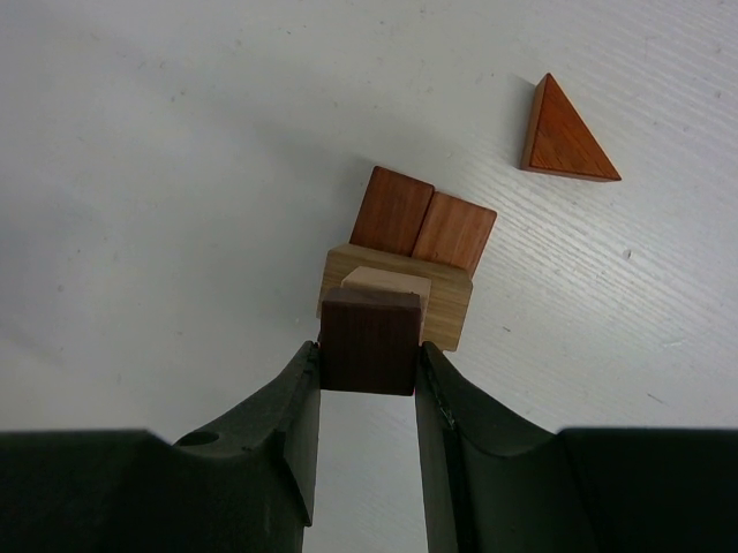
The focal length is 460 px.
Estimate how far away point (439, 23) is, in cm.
22.6
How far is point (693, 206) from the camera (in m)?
0.225
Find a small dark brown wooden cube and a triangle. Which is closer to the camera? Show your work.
Small dark brown wooden cube: at (370, 327), depth ≈ 13.7 cm
Triangle: at (562, 149), depth ≈ 20.4 cm
Compare the depths: 13.7 < 20.4
Closer to the camera: small dark brown wooden cube
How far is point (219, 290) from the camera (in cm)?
27.1
